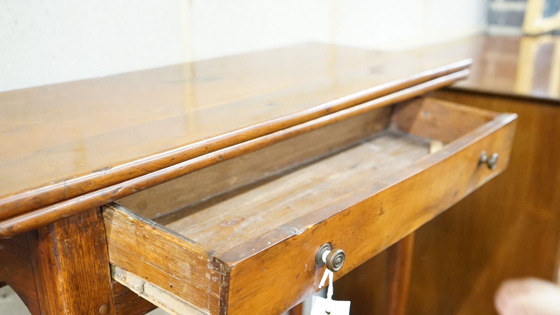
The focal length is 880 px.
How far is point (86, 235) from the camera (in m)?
0.702
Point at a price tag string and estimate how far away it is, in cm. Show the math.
Pixel: (327, 276)
Endpoints: (325, 251), (329, 299)
Apparent size = √((329 - 325)² + (299 - 251)²) = 48 px
Physical size ≈ 4.2 cm
Depth = focal length · physical size / apparent size = 880 · 4.2 / 48 = 77.0 cm
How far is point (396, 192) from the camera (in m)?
0.822
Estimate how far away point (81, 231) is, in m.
0.698
